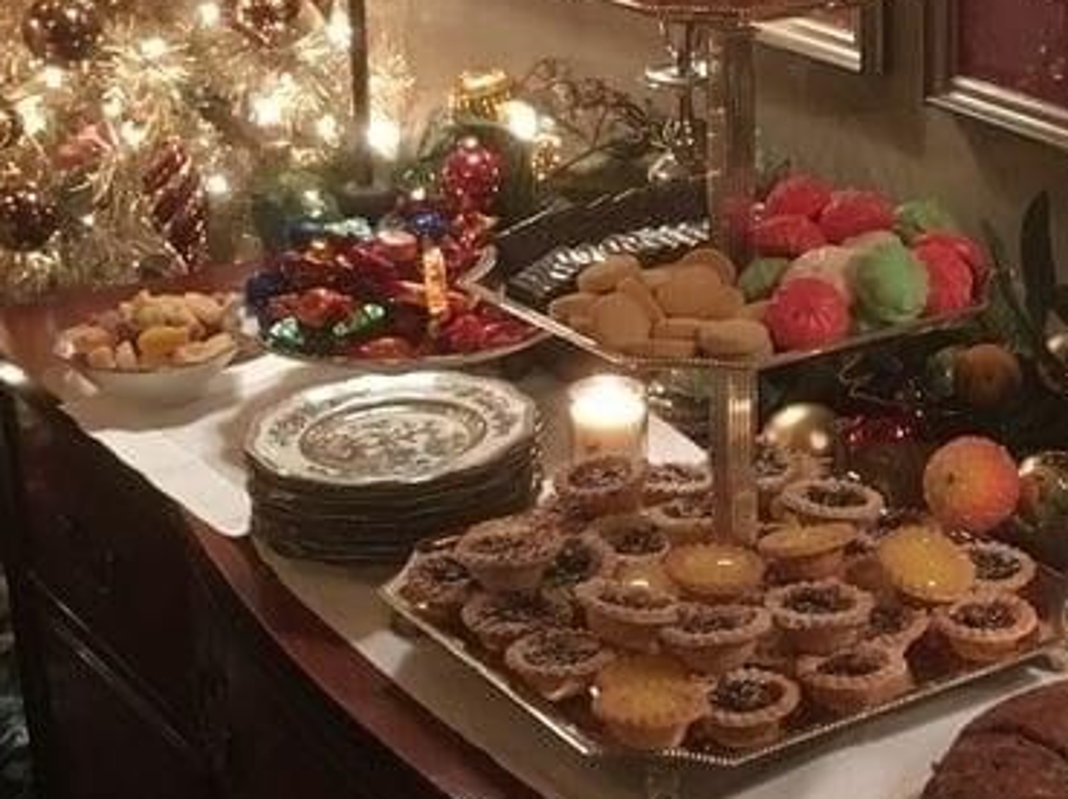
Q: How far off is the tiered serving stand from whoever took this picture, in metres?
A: 1.77
